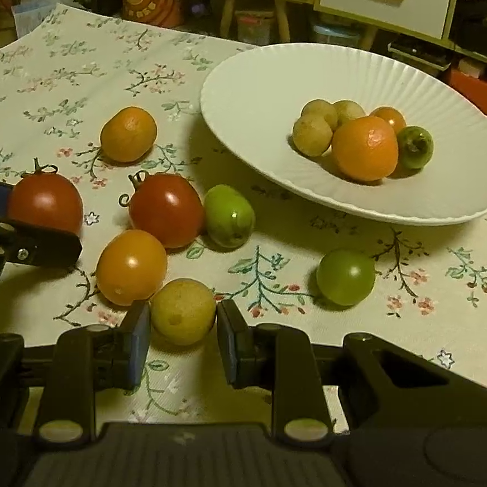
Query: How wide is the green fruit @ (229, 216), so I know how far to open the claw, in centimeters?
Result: It's about 2.5 cm across.
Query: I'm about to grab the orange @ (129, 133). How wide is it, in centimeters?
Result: 4.1 cm, roughly.
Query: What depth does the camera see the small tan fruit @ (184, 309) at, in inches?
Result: 5.7 in from the camera.
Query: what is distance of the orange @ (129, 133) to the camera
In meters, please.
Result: 0.254 m or so.
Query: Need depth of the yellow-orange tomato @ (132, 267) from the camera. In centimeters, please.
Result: It's 17.6 cm away.
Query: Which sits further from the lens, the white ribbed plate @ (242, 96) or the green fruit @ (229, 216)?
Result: The white ribbed plate is the more distant one.
